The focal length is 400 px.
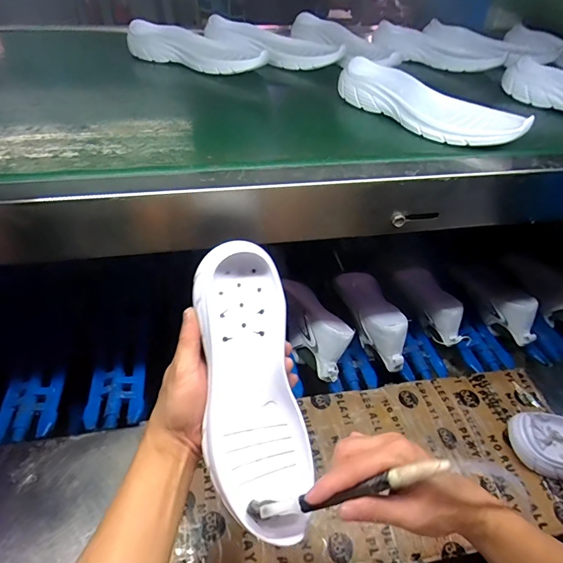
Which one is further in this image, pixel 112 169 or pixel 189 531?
pixel 189 531

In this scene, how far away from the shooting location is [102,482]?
54.9 cm

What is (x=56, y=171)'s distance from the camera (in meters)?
0.432

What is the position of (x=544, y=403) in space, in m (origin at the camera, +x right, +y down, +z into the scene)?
(0.447, 0.207, 0.674)

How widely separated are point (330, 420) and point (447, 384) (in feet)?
0.745

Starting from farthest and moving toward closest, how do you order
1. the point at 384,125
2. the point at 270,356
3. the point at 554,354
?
the point at 554,354
the point at 384,125
the point at 270,356

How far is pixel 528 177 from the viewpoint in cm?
47.9

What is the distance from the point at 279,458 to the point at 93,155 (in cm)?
39.4

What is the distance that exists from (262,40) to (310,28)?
0.121 metres

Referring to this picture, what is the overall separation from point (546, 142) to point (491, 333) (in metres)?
0.436

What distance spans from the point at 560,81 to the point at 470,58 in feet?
0.622

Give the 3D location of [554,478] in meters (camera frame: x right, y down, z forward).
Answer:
(0.397, 0.287, 0.577)

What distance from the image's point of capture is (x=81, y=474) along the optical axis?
55.7cm

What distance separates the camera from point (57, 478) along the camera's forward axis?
556 millimetres

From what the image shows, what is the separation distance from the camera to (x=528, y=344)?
792 millimetres

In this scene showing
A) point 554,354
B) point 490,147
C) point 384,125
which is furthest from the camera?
point 554,354

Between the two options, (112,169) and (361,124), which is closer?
(112,169)

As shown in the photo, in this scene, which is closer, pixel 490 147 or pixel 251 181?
pixel 251 181

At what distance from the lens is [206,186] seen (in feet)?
1.362

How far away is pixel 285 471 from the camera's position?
1.274ft

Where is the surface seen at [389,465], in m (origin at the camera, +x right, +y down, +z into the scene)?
(0.090, 0.154, 0.331)

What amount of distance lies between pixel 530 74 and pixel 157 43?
2.094ft

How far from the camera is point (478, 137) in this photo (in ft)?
1.619
